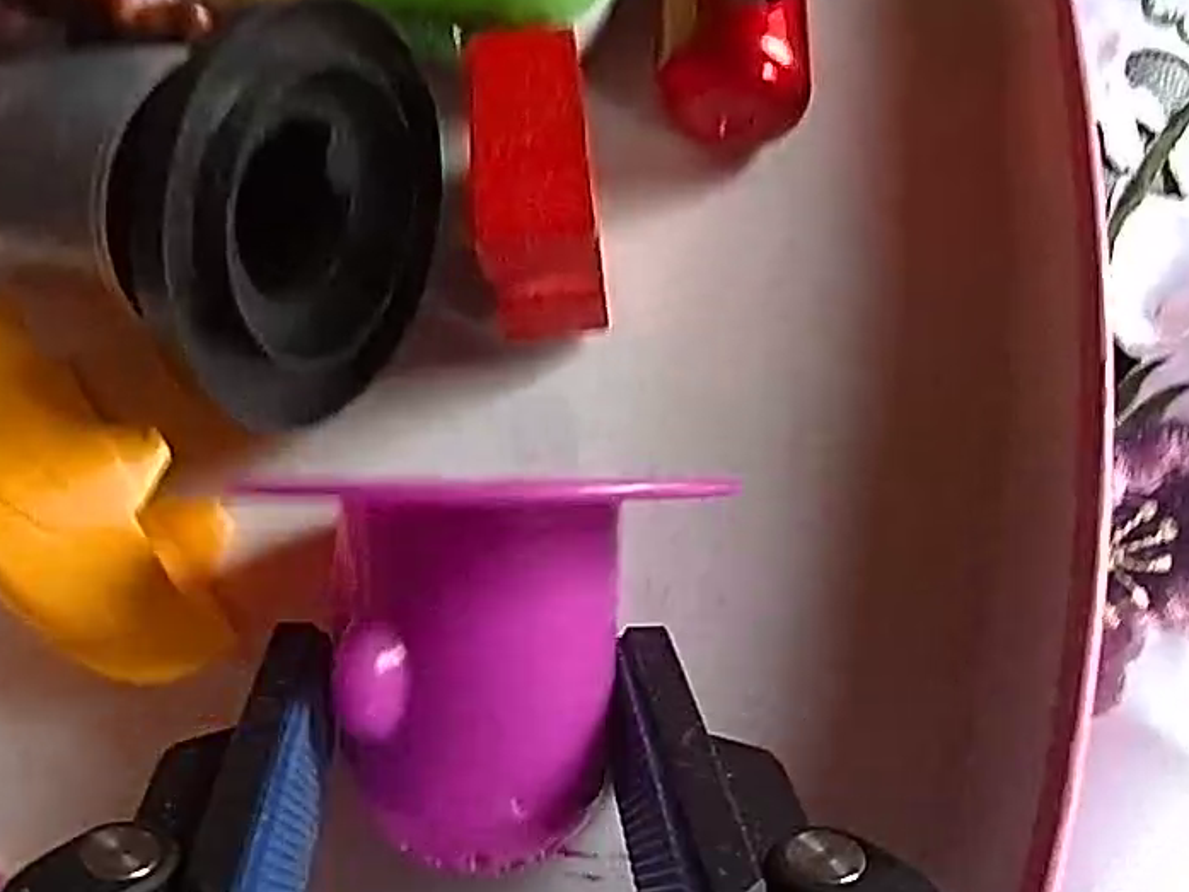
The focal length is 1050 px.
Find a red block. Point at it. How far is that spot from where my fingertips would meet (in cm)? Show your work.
Where the fingertips would meet: pixel (470, 668), depth ≈ 12.9 cm
Red block: pixel (531, 152), depth ≈ 13.1 cm
Ahead = object depth - fingertip depth = 13.1 - 12.9 = 0.2 cm
Right of the fingertips ≈ 0.8 cm
Down from the fingertips ≈ -6.5 cm
Distance = √(ahead² + right² + down²) = √(0.2² + 0.8² + (-6.5)²) = 6.6 cm
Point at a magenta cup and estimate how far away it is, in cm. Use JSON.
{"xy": [473, 590], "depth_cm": 10.0}
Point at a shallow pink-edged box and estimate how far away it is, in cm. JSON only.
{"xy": [862, 321], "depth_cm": 14.7}
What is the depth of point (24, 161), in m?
0.138
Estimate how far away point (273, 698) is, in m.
0.100
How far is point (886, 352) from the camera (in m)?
0.144
